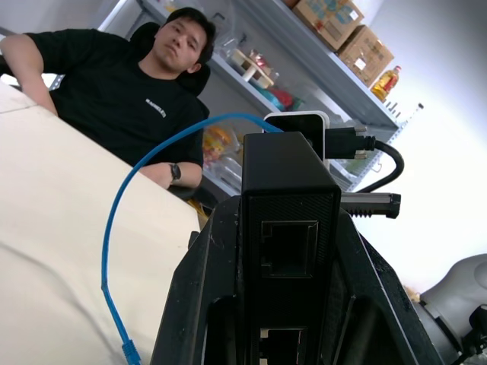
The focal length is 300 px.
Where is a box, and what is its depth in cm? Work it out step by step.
Position in the image: (364, 53)
Edge pixels: (349, 38), (382, 71)
Size in the image = sqrt((382 - 349)**2 + (71 - 38)**2) = 47 px
Real size ~ 22.7 cm
Depth = focal length * real size / size in the image = 300 * 22.7 / 47 = 144.9 cm
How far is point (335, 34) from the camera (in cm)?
135.9
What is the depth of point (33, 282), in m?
0.25
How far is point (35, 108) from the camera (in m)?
0.55
